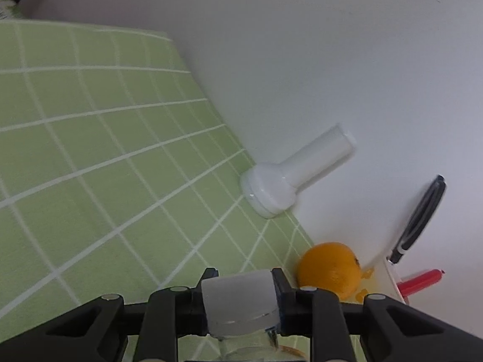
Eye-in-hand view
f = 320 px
**If a sensor reports each object's distance from the lens in meters, which reading would be higher, the orange at pixel (329,265) or the white cap at pixel (241,303)?
[A] the white cap [B] the orange**
B

**After a 90-degree counterclockwise rotation of the image, is the orange at pixel (329,265) positioned below or above the white cap at pixel (241,303)?
[A] above [B] below**
A

**Told to pick the object farther right in the photo, which should the robot choose: the orange at pixel (329,265) or the white cap at pixel (241,303)?
[A] the white cap [B] the orange**
B

